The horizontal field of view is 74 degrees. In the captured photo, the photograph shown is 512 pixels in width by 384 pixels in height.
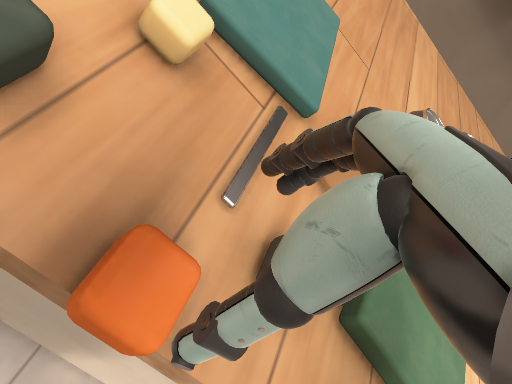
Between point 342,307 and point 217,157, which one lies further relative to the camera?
point 342,307

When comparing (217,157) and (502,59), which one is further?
(502,59)

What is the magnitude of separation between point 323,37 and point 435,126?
51.6 centimetres

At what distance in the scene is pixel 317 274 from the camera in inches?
3.16

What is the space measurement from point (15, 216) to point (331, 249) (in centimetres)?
22.0

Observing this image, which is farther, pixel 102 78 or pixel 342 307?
pixel 342 307

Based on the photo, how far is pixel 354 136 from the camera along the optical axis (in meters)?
0.11

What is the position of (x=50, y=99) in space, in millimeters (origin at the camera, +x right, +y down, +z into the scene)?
(-155, -70, 256)

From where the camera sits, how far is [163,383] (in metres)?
0.59

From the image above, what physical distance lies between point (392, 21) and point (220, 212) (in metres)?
0.92

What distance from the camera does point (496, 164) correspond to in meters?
0.07

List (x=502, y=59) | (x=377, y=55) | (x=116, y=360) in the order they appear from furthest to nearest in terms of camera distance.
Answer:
1. (x=502, y=59)
2. (x=377, y=55)
3. (x=116, y=360)

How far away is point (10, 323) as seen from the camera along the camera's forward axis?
0.78 metres

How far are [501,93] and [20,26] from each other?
7.845 feet

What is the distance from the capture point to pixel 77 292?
0.20m

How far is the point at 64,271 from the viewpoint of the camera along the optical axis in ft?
0.73

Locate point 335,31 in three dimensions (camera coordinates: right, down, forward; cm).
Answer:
(13.8, -27.8, 58.6)

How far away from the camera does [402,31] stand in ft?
3.28

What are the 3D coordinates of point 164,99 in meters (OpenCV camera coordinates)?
(-0.088, -0.089, 0.328)

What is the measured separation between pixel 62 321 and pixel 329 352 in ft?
1.42

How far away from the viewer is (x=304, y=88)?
0.45 metres

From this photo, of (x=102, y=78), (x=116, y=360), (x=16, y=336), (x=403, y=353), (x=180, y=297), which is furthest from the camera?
(x=16, y=336)

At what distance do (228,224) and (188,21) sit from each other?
197 millimetres
